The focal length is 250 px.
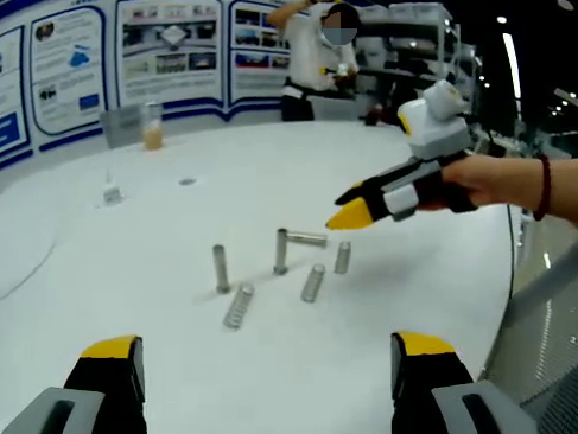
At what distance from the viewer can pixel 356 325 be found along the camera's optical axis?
0.764 feet

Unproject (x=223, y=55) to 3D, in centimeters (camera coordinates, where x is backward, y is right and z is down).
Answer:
(-190.4, -55.8, -149.1)

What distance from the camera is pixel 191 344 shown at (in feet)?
0.651

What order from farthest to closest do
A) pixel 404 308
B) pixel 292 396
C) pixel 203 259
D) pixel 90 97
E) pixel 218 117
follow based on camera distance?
pixel 218 117, pixel 90 97, pixel 203 259, pixel 404 308, pixel 292 396

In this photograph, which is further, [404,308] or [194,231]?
[194,231]

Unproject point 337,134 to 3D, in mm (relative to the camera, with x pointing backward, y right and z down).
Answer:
(-1108, 230, -379)

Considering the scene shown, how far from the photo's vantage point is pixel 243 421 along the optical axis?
142 mm

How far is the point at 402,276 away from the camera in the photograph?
0.299 m

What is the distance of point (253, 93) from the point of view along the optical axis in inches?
89.95

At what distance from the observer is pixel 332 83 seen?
1454mm

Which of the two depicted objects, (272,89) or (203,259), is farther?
(272,89)

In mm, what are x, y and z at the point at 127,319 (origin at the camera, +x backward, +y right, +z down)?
(-207, -166, 109)

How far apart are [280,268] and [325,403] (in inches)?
6.49

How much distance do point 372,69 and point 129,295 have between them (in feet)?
8.947

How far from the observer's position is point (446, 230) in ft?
1.331

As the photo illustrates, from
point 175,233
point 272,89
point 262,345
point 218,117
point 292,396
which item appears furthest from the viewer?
point 272,89

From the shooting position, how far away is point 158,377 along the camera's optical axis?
0.161 m

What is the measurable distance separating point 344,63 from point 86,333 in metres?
1.770

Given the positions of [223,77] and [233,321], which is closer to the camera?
[233,321]

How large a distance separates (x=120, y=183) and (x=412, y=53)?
13.246 feet

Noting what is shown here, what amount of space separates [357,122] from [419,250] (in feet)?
4.660

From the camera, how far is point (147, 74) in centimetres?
158.6

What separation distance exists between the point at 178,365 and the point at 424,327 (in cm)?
24.9
